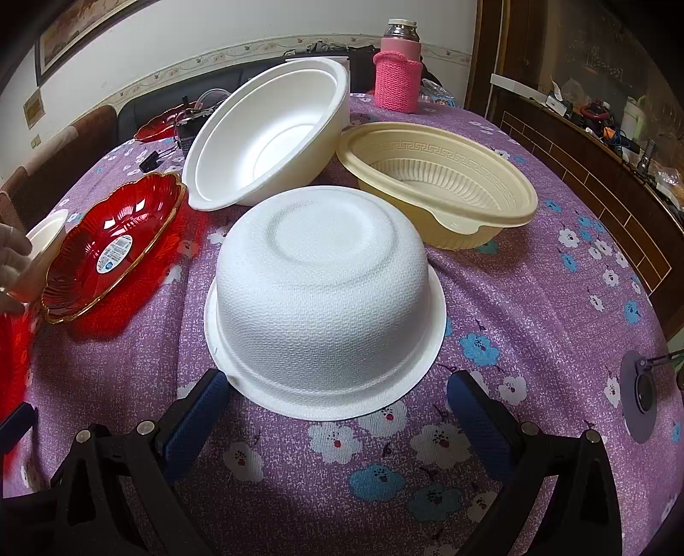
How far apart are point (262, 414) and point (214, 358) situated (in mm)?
37

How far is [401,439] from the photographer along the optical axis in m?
0.098

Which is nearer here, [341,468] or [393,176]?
[341,468]

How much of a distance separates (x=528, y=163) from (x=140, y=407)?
1.561ft

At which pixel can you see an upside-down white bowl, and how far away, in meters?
(325, 295), 0.089 meters

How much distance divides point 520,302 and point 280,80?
26.6 cm

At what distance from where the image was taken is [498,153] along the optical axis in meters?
0.271

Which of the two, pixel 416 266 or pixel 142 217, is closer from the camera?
pixel 416 266

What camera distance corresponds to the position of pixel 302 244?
0.102 metres

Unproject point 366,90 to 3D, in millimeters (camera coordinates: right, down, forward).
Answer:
(144, -1032, 1016)

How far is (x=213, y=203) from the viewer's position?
0.146 m

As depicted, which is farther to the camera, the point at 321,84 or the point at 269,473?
the point at 321,84

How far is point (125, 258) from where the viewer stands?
0.159 metres

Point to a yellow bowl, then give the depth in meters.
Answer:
[440,184], 0.209 meters

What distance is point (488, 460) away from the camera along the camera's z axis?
6.4 centimetres

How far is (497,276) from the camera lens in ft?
0.497

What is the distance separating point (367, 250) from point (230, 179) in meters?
0.156

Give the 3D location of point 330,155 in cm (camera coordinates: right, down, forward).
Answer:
(-0.5, -9.2, 15.5)

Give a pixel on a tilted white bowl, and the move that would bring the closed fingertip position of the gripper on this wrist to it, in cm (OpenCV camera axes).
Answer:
(274, 133), offset (-6.0, -18.7, 7.6)

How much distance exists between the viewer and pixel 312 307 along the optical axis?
0.088 m

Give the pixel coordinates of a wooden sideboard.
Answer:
[581, 158]

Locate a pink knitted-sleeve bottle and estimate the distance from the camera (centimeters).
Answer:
[398,73], 30.3 centimeters
